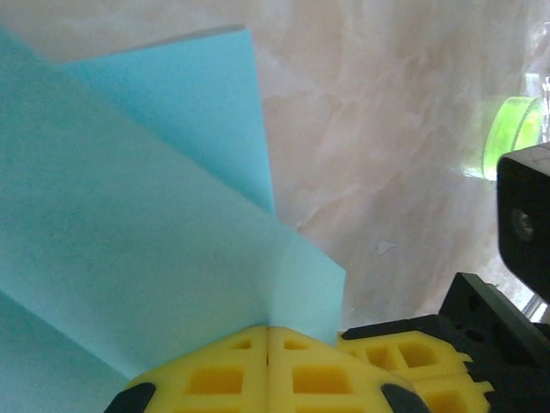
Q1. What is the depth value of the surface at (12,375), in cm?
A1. 6.4 centimeters

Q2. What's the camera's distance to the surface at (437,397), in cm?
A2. 10.2 centimeters

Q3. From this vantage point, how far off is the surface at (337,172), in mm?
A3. 114 millimeters

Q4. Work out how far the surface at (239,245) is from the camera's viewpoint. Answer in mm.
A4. 91 millimeters

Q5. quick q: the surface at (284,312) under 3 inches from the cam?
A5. No

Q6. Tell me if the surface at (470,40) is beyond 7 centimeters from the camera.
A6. Yes

